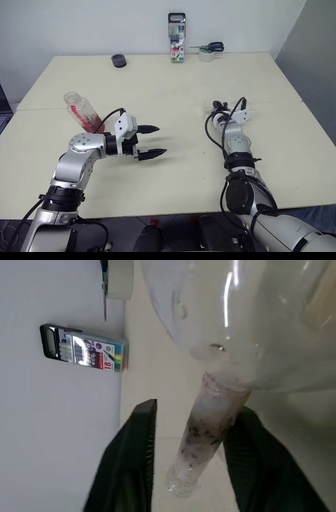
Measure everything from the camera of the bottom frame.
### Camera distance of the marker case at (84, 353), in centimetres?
47.3 cm

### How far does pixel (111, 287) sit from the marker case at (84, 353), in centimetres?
16.3 cm

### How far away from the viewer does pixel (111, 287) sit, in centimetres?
39.7 cm

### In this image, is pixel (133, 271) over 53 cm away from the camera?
nope

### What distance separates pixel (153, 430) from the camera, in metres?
0.075 m

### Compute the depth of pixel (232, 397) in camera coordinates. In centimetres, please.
6.7 cm

